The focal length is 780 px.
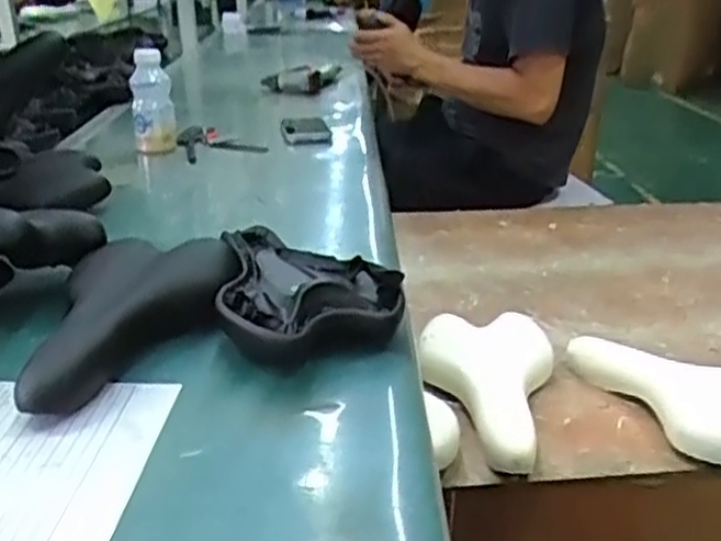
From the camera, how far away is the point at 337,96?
6.185 ft

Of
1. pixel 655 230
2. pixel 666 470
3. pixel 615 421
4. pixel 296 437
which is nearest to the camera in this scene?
pixel 296 437

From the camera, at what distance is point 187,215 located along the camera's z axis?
1.386m

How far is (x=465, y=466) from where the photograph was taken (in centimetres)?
77.7

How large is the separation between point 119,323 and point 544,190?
1.316 m

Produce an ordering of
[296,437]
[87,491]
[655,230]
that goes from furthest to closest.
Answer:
[655,230]
[296,437]
[87,491]

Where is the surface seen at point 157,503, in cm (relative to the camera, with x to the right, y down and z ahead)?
(-12.4, 14.3, 47.7)

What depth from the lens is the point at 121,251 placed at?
72.4 centimetres

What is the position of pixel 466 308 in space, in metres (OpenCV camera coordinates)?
(0.159, 0.058, 1.175)

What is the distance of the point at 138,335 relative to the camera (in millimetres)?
633

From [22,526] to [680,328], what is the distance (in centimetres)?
91.2

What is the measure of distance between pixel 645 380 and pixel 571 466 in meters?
0.156

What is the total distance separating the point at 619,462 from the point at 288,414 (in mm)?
382

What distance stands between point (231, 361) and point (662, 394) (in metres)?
0.477

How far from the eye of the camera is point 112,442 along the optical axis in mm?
531

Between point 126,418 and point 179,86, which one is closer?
point 126,418

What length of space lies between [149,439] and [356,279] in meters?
0.235

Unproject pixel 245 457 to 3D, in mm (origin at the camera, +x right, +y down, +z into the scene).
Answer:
(-77, 125, 524)

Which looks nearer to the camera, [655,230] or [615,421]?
[615,421]

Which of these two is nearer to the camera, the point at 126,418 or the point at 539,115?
the point at 126,418

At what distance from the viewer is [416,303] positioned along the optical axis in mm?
1153

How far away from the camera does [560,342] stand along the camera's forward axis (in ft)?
3.435

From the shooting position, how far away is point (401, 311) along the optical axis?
25.56 inches
